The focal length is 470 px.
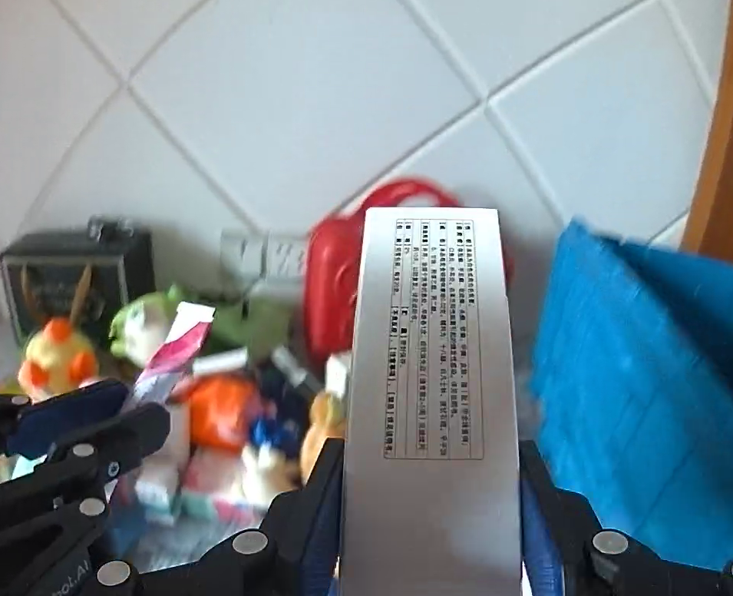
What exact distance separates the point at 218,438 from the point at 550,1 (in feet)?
2.604

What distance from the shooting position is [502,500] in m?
0.093

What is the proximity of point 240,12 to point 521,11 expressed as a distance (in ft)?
1.446

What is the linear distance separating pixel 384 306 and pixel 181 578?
0.085 metres

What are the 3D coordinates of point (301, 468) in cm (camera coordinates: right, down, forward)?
(-7.1, 17.6, 46.8)

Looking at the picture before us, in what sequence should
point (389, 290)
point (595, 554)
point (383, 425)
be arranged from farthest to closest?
point (389, 290), point (383, 425), point (595, 554)

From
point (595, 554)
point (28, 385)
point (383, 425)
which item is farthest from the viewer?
point (28, 385)

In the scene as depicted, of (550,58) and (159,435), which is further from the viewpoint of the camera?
(550,58)

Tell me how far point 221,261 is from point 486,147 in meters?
0.480

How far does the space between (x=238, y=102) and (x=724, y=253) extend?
2.950 ft

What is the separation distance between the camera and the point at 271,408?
0.539 metres

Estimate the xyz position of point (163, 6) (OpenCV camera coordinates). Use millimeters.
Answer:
(-339, -465, 606)

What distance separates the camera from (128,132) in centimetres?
68.7

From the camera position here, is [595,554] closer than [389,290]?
Yes

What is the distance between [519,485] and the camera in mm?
95

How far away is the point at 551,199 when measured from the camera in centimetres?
77.2

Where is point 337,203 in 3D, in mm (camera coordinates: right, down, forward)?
(-49, -154, 764)

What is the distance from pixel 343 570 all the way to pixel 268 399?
1.578ft

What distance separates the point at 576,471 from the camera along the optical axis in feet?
1.169

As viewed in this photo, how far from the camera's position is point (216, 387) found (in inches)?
20.27

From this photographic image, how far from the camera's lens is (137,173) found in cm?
71.8

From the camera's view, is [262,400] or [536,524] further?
[262,400]

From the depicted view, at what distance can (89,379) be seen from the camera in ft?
1.829
